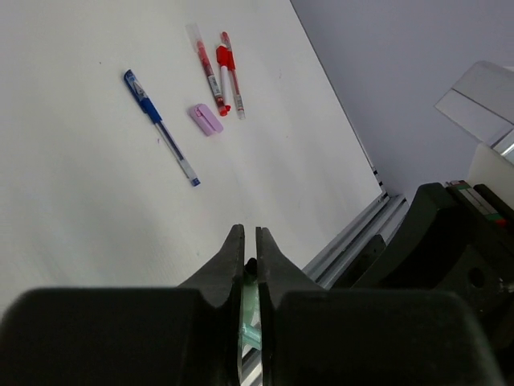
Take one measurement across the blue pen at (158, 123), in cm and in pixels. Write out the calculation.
Real span ≈ 14.7 cm
Endpoints: (126, 72), (197, 185)
Span in pixels = √((197 - 126)² + (185 - 72)²) = 133 px
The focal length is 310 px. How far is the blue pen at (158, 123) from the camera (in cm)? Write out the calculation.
Depth = focal length · real span / span in pixels = 310 · 14.7 / 133 = 34.3 cm
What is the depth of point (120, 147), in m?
0.319
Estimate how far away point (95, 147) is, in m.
0.303
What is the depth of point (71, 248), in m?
0.262
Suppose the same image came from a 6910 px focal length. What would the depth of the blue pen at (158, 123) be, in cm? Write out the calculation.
Depth = focal length · real span / span in pixels = 6910 · 14.7 / 133 = 763.7 cm
